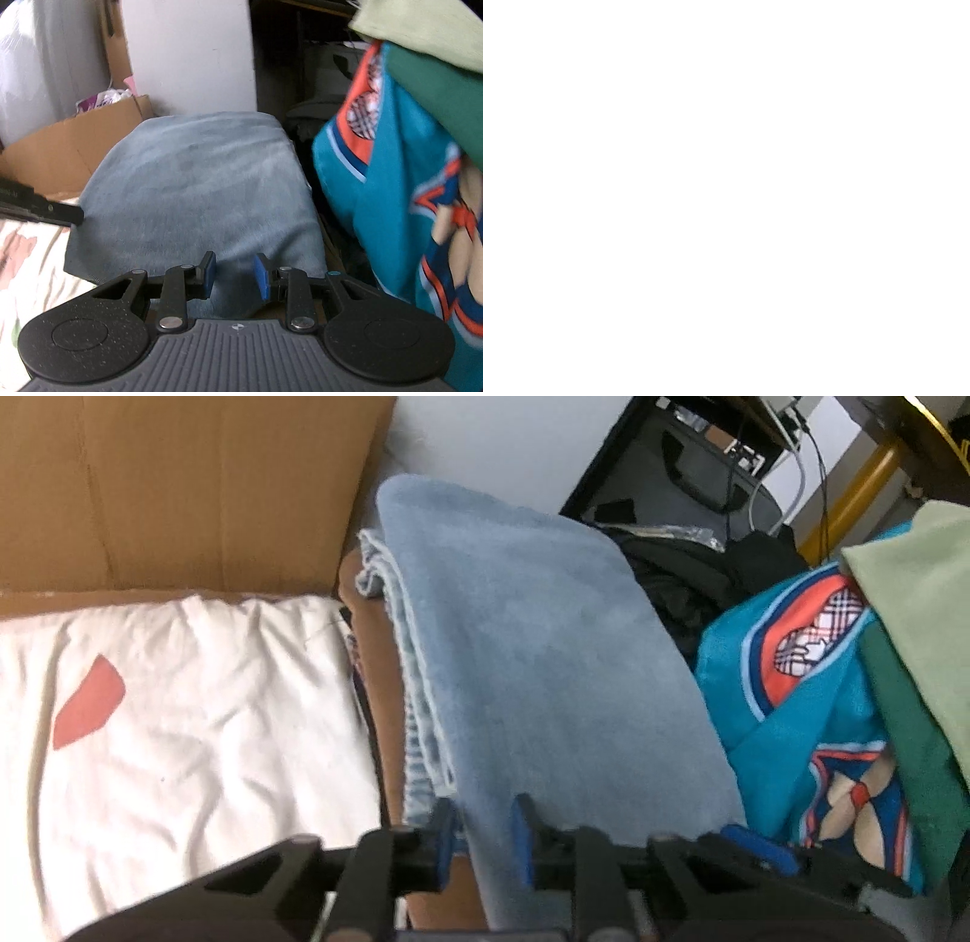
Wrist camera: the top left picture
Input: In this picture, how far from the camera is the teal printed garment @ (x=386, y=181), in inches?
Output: I'd estimate 6.6 inches.
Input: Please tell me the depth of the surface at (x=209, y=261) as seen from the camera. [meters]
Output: Its depth is about 0.114 meters.
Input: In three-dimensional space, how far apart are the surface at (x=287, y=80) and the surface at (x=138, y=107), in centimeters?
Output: ~43.2 centimeters
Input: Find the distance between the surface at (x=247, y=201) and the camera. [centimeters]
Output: Estimated at 21.5 centimeters.
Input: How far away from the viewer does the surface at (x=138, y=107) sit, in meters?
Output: About 0.388 meters.
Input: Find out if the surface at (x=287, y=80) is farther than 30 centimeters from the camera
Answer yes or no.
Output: Yes.
